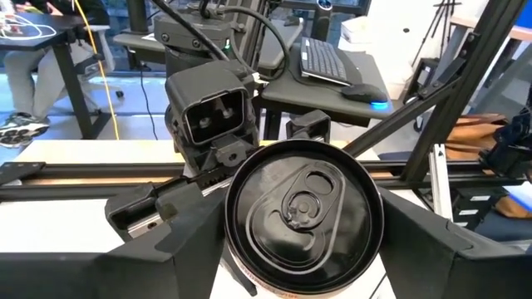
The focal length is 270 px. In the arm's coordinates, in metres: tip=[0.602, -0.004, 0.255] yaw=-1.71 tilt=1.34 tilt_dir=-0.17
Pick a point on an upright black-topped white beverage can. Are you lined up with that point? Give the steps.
Upright black-topped white beverage can: pixel (303, 217)
Going straight down, the gripper lands at: (293, 199)
Gap right in the picture ≈ 0.000 m
Gap up in the picture ≈ -0.017 m
Picture right, in the arm's axes = (cos(yaw), sin(yaw)) = (cos(-1.71), sin(-1.71)) = (-0.139, -0.990)
Picture up, in the arm's axes = (-sin(yaw), cos(yaw)) = (0.990, -0.139)
Move = gap right * picture right + gap up * picture up = 0.000 * (-0.139, -0.990) + (-0.017) * (0.990, -0.139) = (-0.017, 0.002) m
Goal = tip + move = (0.602, -0.004) + (-0.017, 0.002) = (0.585, -0.002) m
Distance to move = sqrt((-0.017)^2 + 0.002^2) = 0.017 m
Lined up (within 0.02 m)? 0.017 < 0.02, so yes
